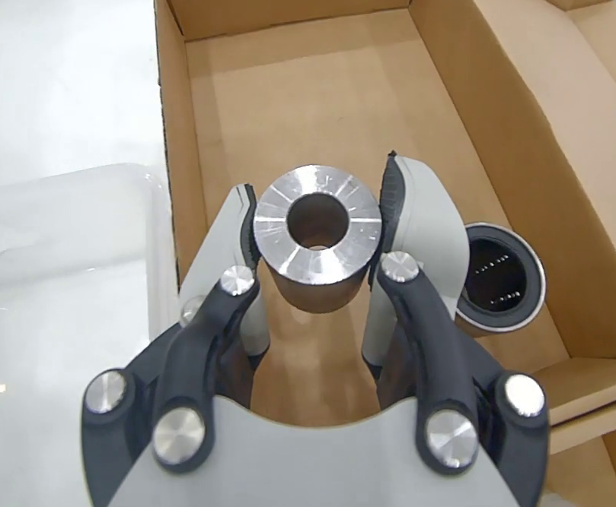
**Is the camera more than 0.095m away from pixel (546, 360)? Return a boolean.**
true

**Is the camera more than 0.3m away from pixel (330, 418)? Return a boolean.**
false

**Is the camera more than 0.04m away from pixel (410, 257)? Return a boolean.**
true

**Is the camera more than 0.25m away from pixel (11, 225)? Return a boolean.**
false

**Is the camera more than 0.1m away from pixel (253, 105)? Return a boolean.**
true

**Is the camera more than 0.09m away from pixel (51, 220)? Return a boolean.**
true

